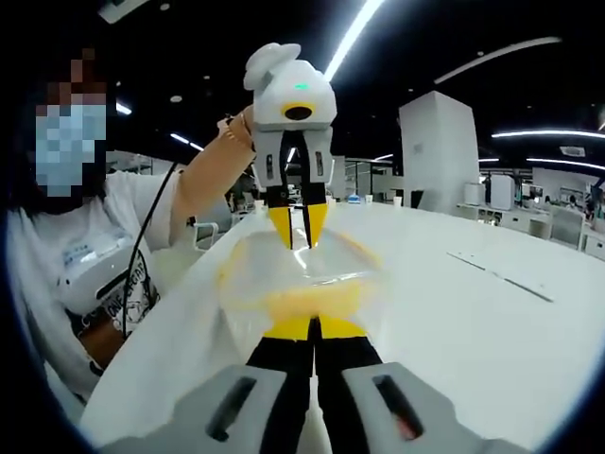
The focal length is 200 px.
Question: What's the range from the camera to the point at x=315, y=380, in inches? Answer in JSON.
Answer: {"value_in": 5.2}

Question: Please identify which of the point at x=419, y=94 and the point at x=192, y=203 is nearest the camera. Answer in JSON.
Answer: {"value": "point at x=192, y=203"}

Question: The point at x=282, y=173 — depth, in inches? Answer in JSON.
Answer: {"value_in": 7.6}

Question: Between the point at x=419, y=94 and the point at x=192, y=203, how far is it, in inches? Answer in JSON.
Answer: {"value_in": 149.2}

